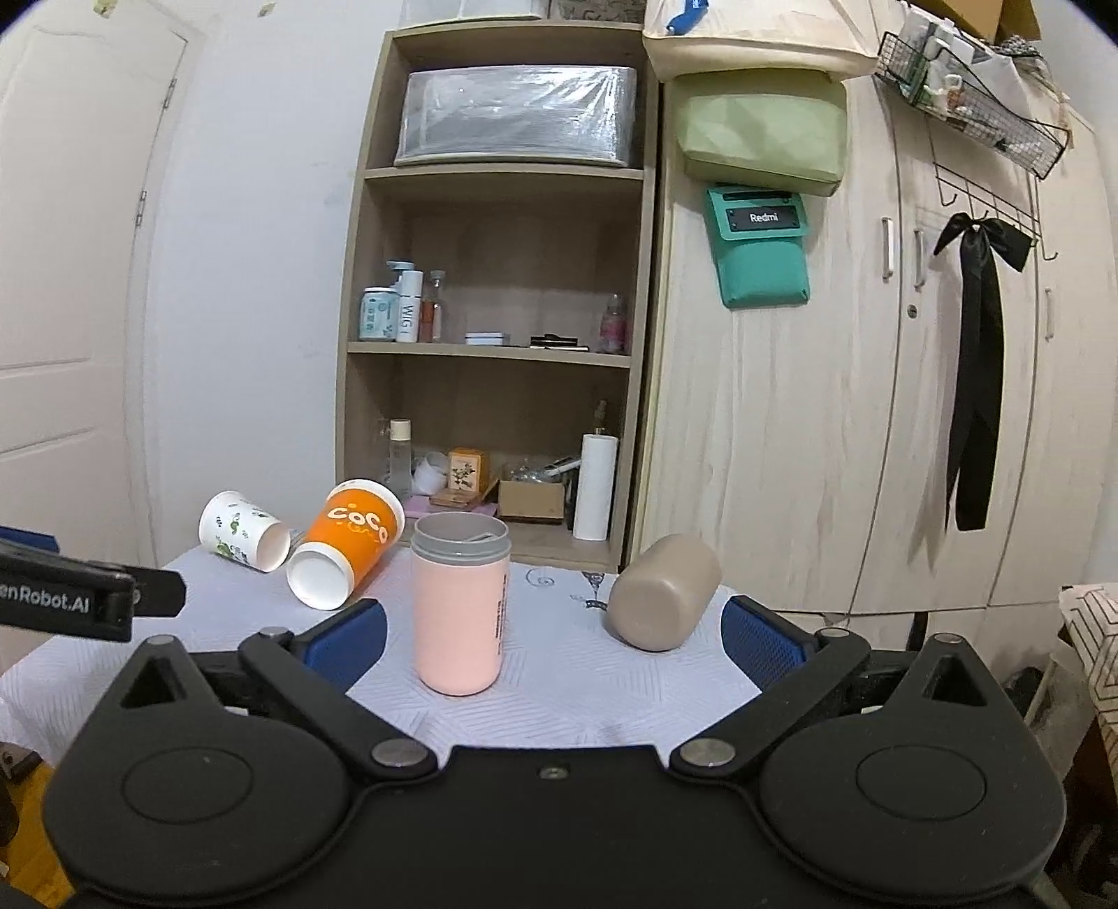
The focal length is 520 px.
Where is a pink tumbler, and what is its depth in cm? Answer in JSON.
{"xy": [460, 550], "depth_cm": 29.2}
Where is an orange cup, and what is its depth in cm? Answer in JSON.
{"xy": [358, 525], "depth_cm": 44.7}
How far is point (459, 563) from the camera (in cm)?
29.3
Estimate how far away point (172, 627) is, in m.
0.327
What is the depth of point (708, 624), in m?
0.452
